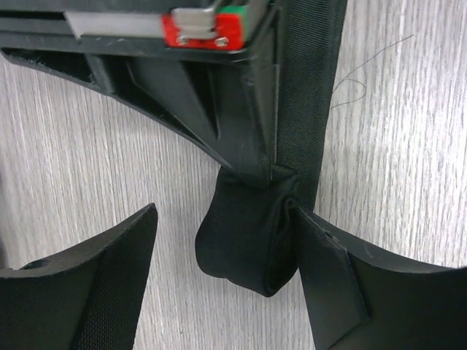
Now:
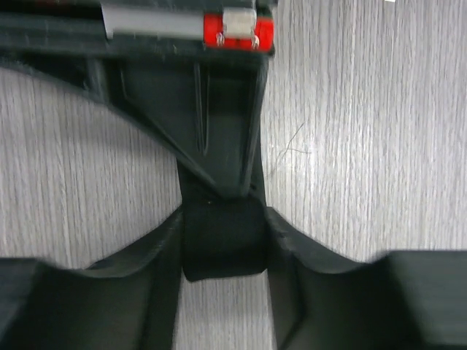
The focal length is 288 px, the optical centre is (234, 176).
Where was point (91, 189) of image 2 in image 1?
[131, 190]
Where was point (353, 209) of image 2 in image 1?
[391, 233]
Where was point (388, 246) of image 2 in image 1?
hidden
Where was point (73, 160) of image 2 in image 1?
[117, 164]
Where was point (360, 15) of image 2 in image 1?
out of view
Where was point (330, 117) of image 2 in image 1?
[365, 123]
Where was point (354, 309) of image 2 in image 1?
on the gripper
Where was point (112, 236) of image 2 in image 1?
hidden
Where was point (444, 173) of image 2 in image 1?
out of view
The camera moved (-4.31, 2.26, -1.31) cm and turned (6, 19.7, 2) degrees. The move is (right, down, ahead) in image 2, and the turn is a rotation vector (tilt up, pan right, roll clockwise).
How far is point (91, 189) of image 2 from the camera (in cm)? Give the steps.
In image 1: (131, 190)
Lens distortion: small
With the camera's turn undone = (131, 190) rotated by (-6, -19.7, -2) degrees = (-4, 234)
Disparity in x = -4 - 91 = -95 px
Pixels from centre = -4 - 234 = -238 px
Depth = (focal length · move right - pixels from centre · move ahead) / disparity = (288 · (-4.31) - (-238) · (-1.31)) / (-95) = (-1241.28 - 311.78) / (-95) = -1553.06 / (-95) = 16.3 cm
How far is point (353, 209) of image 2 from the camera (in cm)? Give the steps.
In image 1: (391, 233)
Lens distortion: small
With the camera's turn undone = (391, 233) rotated by (-6, -19.7, -2) degrees = (283, 253)
Disparity in x = 283 - 353 = -70 px
Pixels from centre = 283 - 234 = 49 px
Depth = (focal length · move right - pixels from centre · move ahead) / disparity = (288 · (-4.31) - 49 · (-1.31)) / (-70) = (-1241.28 - (-64.19)) / (-70) = -1177.09 / (-70) = 16.8 cm
